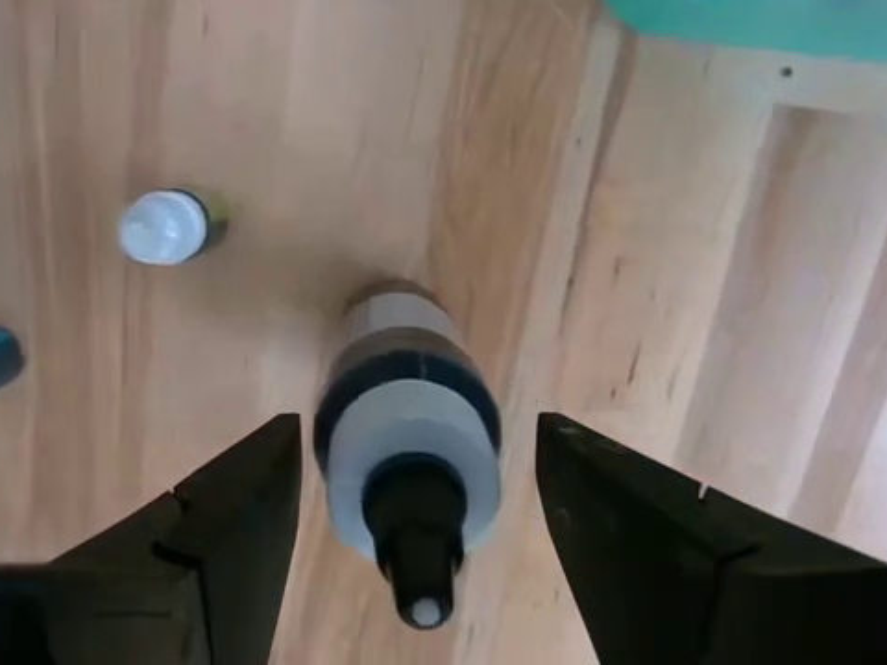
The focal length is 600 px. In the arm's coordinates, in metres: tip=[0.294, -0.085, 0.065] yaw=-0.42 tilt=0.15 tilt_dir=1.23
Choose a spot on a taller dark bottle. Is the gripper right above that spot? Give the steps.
Taller dark bottle: pixel (409, 435)
Spot straight below the gripper: (423, 436)
Gap right in the picture: about -0.004 m
Gap up in the picture: about 0.006 m
Picture right, in the arm's axes = (cos(yaw), sin(yaw)) = (cos(-0.42), sin(-0.42)) = (0.913, -0.408)
Picture up, in the arm's axes = (-sin(yaw), cos(yaw)) = (0.408, 0.913)
Move = gap right * picture right + gap up * picture up = -0.004 * (0.913, -0.408) + 0.006 * (0.408, 0.913) = (-0.001, 0.007) m
Goal = tip + move = (0.294, -0.085) + (-0.001, 0.007) = (0.293, -0.078) m
Distance to move = sqrt((-0.001)^2 + 0.007^2) = 0.007 m
Lined up (within 0.02 m)? 0.007 < 0.02, so yes
